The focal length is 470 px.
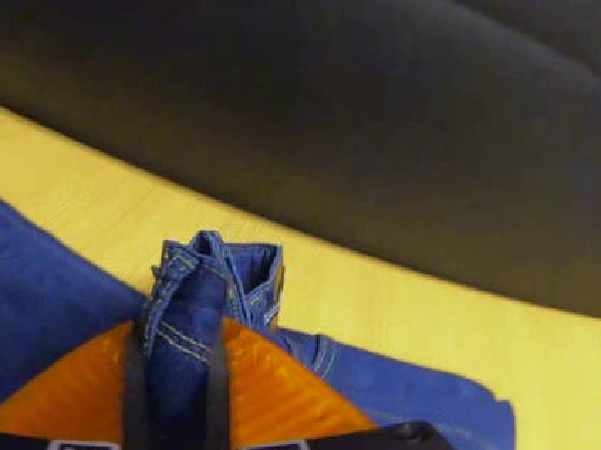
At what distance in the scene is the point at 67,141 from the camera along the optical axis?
1.307ft

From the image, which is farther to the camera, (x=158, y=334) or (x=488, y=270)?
(x=488, y=270)

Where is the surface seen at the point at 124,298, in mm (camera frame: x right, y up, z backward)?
(-109, -58, -278)

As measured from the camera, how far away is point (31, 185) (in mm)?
337

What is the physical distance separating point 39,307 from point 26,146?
21.3 centimetres

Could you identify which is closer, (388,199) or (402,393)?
(402,393)

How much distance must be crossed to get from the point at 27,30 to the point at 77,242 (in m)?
0.22

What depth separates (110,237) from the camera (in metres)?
0.33

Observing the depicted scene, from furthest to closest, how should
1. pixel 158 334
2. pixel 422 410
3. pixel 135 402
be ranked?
1. pixel 422 410
2. pixel 158 334
3. pixel 135 402

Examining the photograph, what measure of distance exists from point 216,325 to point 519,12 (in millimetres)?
261

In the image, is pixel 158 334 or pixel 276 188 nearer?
pixel 158 334

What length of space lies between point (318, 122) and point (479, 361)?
10.00 inches

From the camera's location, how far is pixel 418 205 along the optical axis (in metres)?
0.35

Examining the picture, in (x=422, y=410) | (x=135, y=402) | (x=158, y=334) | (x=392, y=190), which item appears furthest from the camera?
(x=392, y=190)

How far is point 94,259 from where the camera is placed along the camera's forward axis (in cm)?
30.1

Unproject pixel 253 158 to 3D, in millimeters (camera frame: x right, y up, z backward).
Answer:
(-37, 60, -357)

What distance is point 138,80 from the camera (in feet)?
1.06

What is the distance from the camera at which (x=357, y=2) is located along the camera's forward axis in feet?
0.82

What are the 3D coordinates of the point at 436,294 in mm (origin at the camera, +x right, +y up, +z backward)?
(125, -75, -398)

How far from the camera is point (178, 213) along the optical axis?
0.38m

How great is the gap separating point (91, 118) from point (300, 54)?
0.21 metres

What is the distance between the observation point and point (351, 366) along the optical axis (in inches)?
10.78

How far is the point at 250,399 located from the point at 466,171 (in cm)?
27.3
